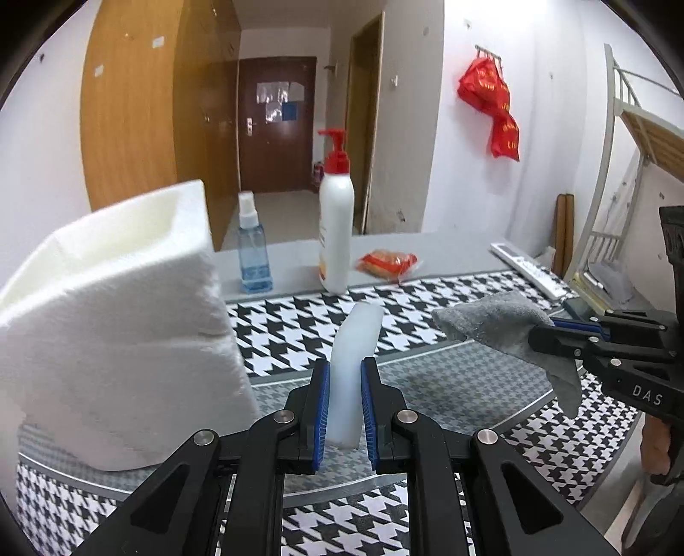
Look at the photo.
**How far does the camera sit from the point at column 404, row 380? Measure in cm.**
23.7 cm

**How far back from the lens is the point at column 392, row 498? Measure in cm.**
14.7 cm

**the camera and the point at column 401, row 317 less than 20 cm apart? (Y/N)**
N

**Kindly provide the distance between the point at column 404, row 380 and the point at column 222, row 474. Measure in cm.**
20.1 cm

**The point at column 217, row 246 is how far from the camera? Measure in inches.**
74.6 in

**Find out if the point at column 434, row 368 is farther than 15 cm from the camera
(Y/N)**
Y

